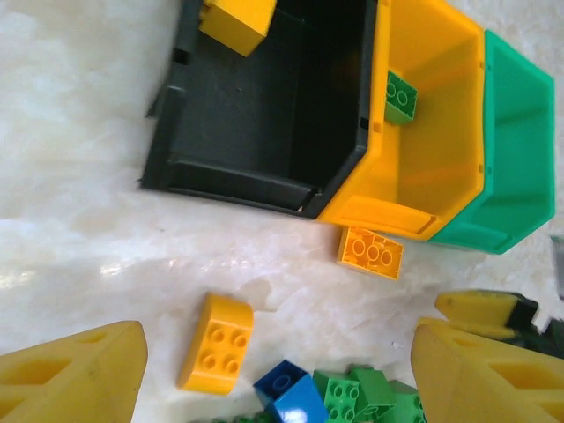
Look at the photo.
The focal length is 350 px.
Would you say the point at 92,67 lies more than 10 cm from where the camera is? -> Yes.
is the containers @ 379,207 nearer to camera compared to the point at 517,379 -> No.
If I drew a straight line from the point at 517,379 to the point at 53,255, how long would it be? Use centimeters. -> 21.6
Is the point at 310,371 nearer to the camera than the point at 193,31, or the other way round? -> point at 193,31
